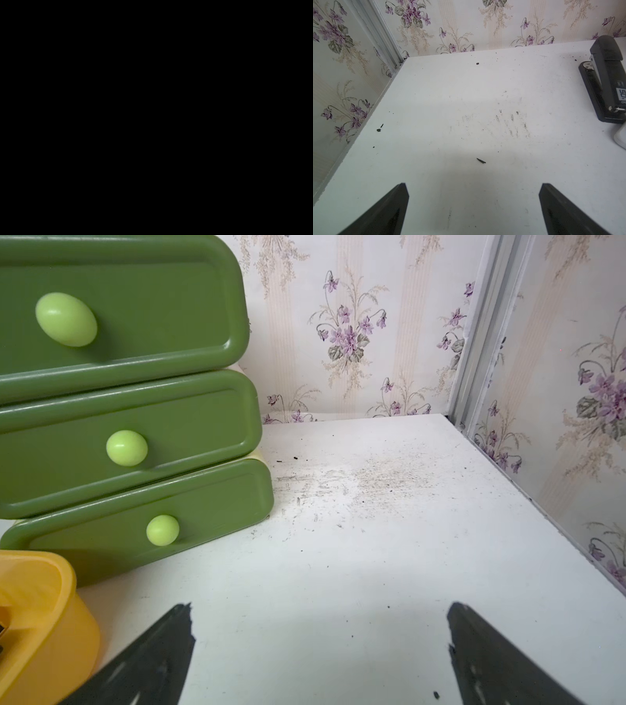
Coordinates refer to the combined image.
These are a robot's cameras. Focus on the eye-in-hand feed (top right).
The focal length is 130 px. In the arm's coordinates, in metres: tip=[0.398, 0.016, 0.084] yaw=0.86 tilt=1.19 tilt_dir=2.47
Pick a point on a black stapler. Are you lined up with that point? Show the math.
Black stapler: at (609, 81)
Going straight down, the gripper lands at: (484, 208)
Offset right in the image ≈ 0.197 m
Offset up in the image ≈ 0.141 m
Image right, in the arm's axes = (cos(yaw), sin(yaw)) = (cos(0.86), sin(0.86)) = (0.652, 0.758)
Image up, in the arm's axes = (-sin(yaw), cos(yaw)) = (-0.758, 0.652)
Move = offset right × image right + offset up × image up = 0.197 × (0.652, 0.758) + 0.141 × (-0.758, 0.652) = (0.022, 0.241) m
Target = tip + move = (0.398, 0.016) + (0.022, 0.241) = (0.420, 0.257) m
Length of the move = √(0.022² + 0.241²) = 0.242 m
Lined up (within 0.02 m)? 0.242 ≥ 0.02, so no
